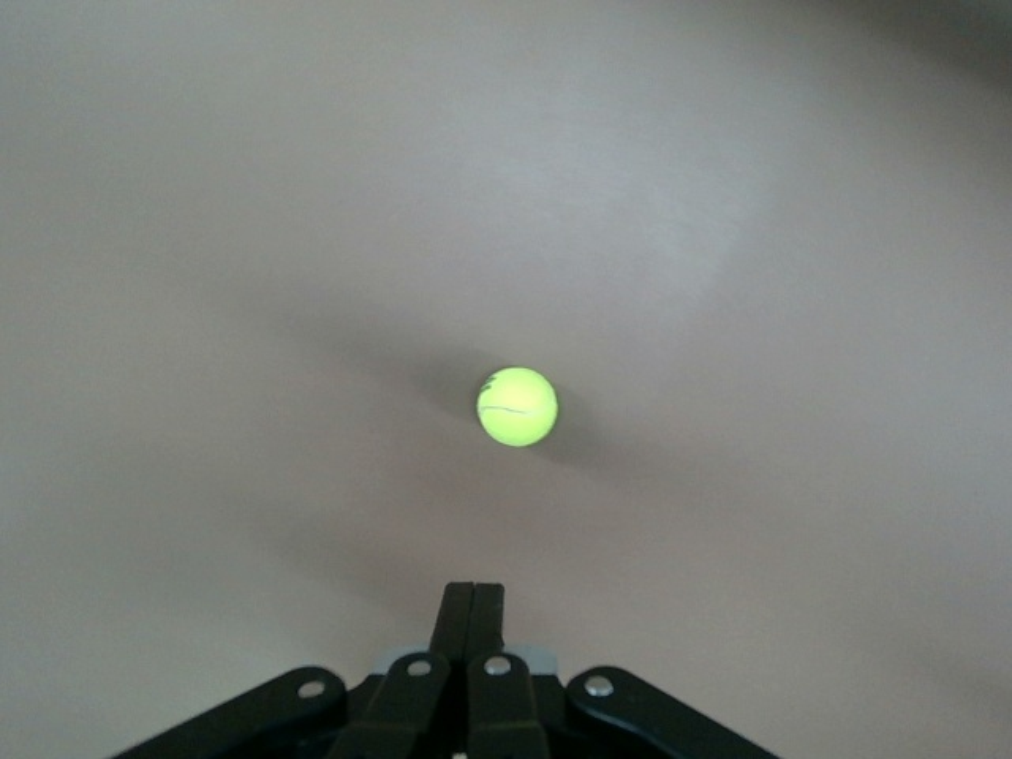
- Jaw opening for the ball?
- 2.6 inches.
